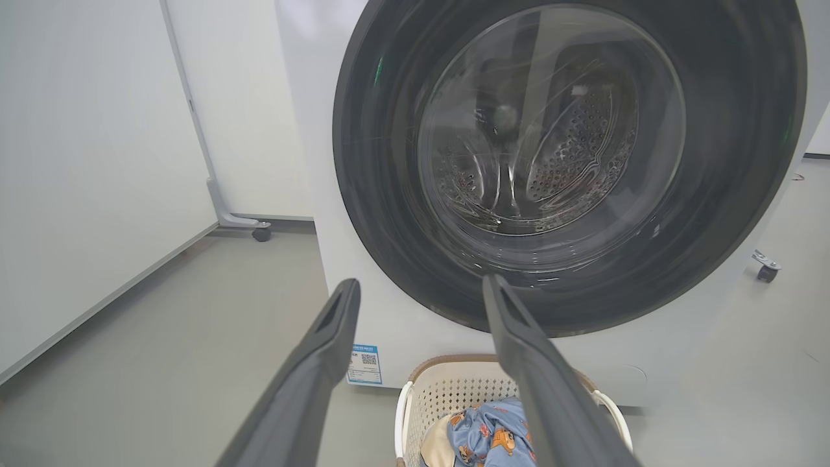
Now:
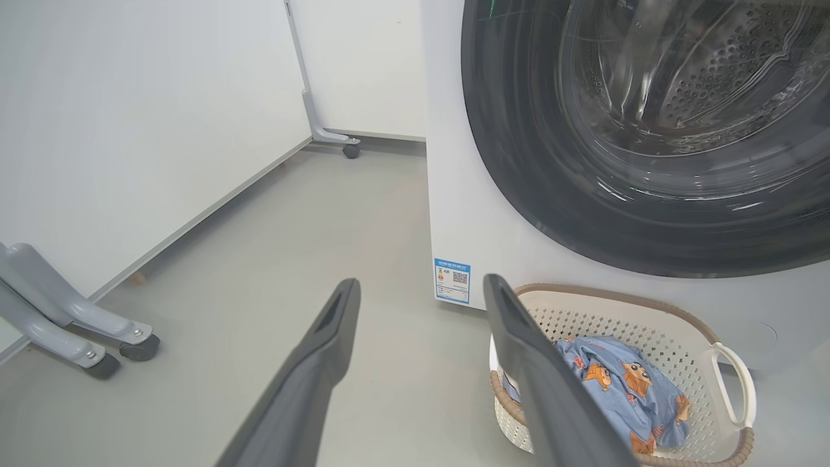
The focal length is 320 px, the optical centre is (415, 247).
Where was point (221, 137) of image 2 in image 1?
[109, 232]
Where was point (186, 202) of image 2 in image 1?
[61, 306]
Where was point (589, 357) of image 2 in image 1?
[493, 422]
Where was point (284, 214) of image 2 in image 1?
[184, 308]
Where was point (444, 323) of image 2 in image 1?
[360, 410]
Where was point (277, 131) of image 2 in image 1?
[178, 219]
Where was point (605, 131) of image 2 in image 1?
[469, 220]
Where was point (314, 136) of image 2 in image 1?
[220, 222]
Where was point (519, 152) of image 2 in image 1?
[398, 243]
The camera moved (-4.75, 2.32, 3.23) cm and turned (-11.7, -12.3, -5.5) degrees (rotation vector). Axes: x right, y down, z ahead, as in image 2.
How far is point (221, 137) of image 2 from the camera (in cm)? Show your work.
Match in image 1: (109, 232)
Lens distortion: too large to triangulate
Depth by eye: about 85.5 cm
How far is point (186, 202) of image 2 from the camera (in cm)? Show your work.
Match in image 1: (61, 306)
Lens distortion: too large to triangulate
Depth by eye: about 79.8 cm
